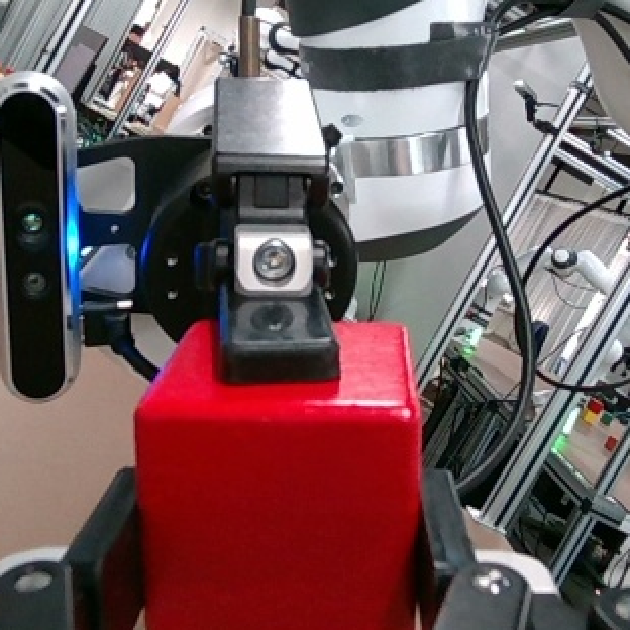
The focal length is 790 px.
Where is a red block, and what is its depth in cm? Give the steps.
Location: (277, 489)
Endpoints: (138, 488), (418, 488)
Size in pixels = 418 − 138 = 280 px
Actual size ≈ 4.9 cm
Depth = focal length × actual size ÷ size in pixels = 790 × 4.9 ÷ 280 = 13.8 cm
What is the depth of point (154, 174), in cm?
29.2
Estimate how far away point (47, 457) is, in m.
0.82
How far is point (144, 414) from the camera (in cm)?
13.5
